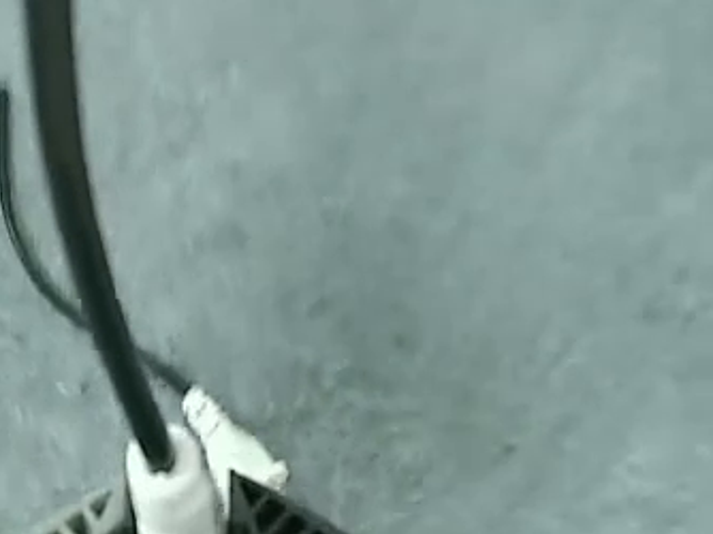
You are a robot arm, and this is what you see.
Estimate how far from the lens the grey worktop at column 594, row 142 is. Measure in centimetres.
35.1 centimetres
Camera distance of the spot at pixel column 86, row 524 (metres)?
0.113 metres
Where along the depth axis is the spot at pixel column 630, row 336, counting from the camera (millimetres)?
331 millimetres
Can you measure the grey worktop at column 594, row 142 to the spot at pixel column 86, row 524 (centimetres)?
27.4 centimetres
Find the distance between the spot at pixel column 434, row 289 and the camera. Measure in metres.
0.319 metres
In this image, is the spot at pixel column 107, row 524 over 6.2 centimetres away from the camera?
Yep
